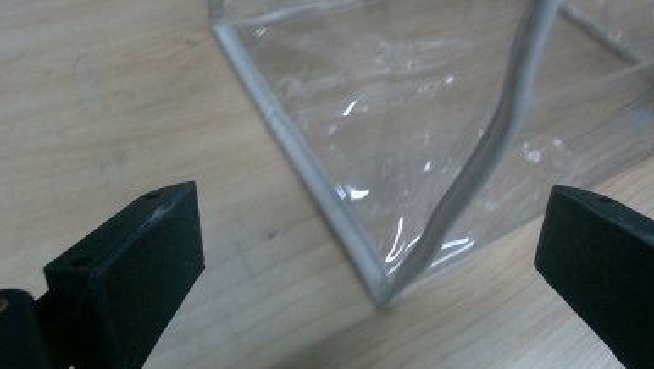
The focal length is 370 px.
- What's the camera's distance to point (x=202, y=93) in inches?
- 8.2 inches.
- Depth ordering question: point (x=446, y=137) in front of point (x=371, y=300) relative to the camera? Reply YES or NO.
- NO.
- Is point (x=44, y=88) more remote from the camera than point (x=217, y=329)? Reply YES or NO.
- YES.
